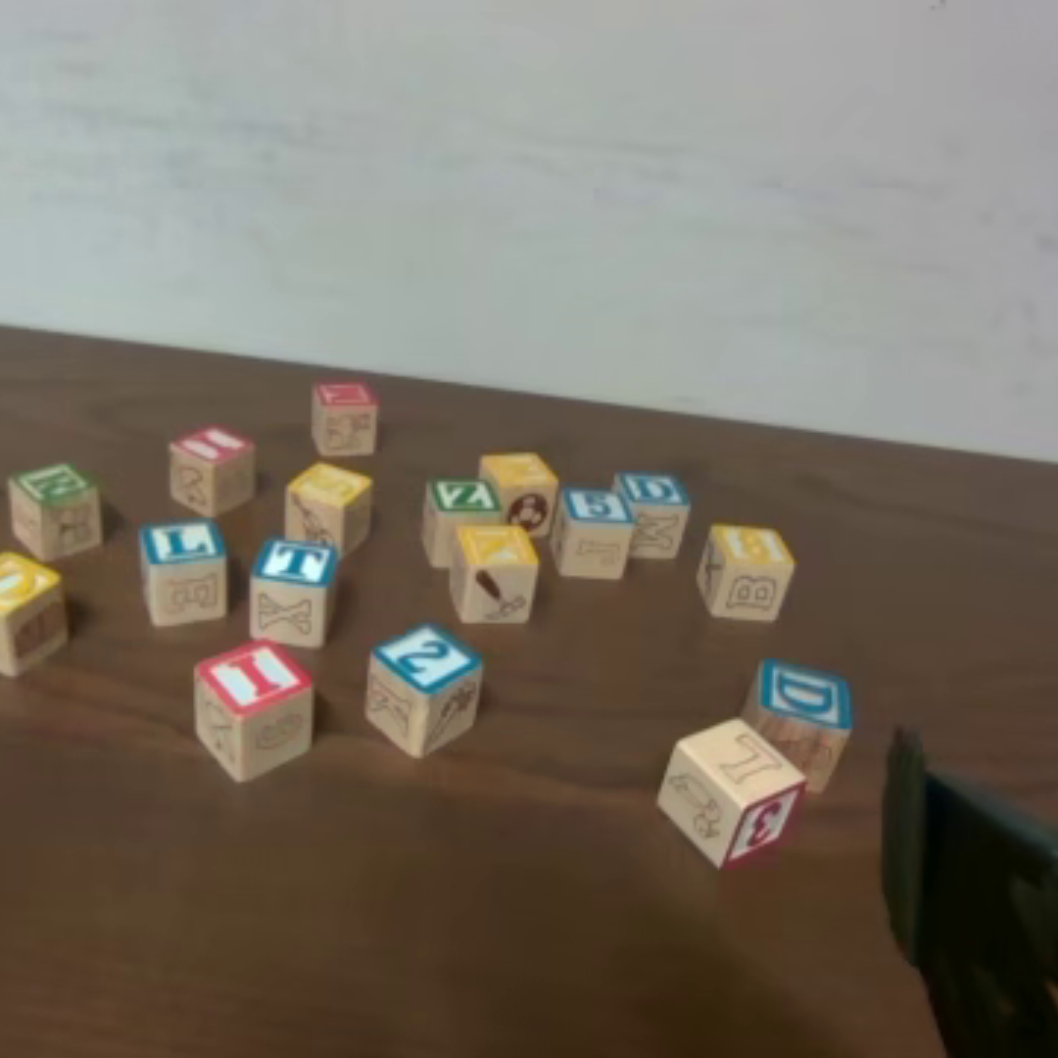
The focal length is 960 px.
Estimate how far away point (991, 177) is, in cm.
52.4
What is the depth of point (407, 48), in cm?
52.8
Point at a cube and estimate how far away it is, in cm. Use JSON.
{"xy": [736, 783], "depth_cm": 29.7}
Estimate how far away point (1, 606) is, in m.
0.34
